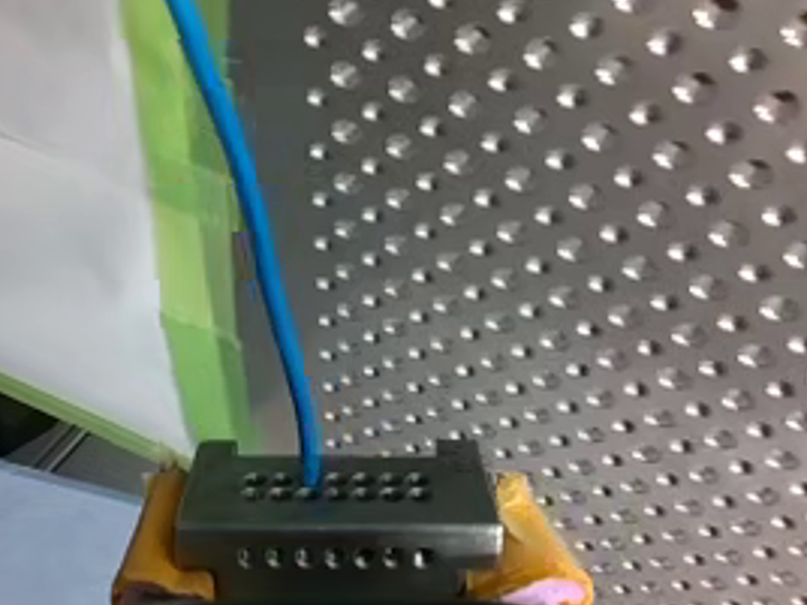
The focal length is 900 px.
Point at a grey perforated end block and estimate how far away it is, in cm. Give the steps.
Pixel: (374, 537)
Edge pixels: (179, 522), (498, 522)
Apparent size = 498 − 179 = 319 px
Actual size ≈ 4.0 cm
Distance = focal length × actual size / apparent size = 900 × 4.0 / 319 = 11.3 cm
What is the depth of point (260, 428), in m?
0.451
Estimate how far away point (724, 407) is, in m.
0.296
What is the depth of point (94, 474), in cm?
113.4
